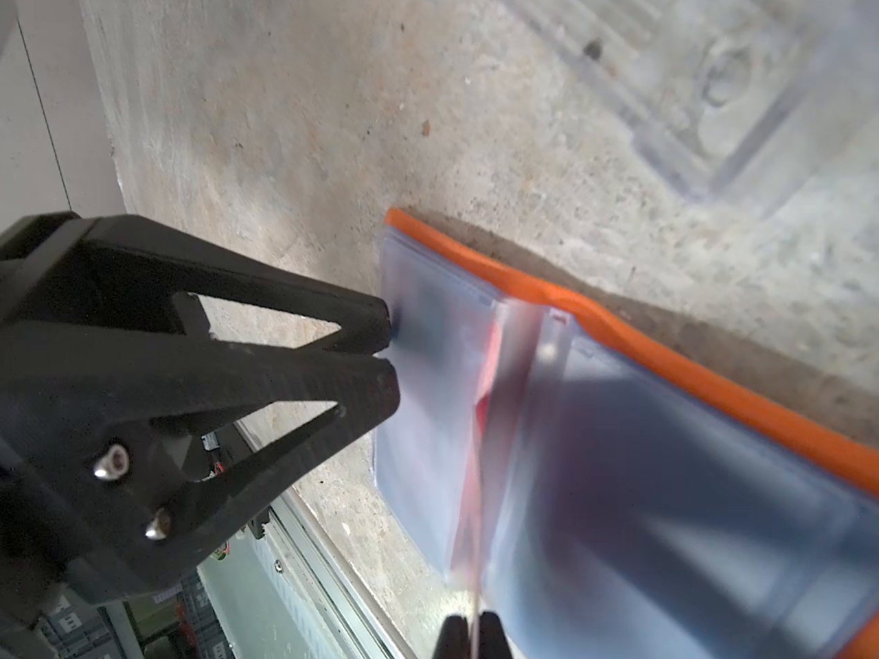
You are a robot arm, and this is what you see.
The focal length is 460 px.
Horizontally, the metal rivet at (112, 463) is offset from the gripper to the left.
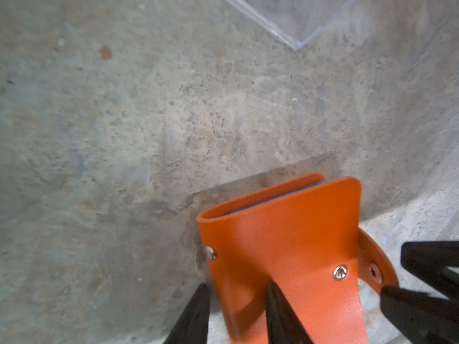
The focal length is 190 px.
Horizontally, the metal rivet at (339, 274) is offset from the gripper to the right.
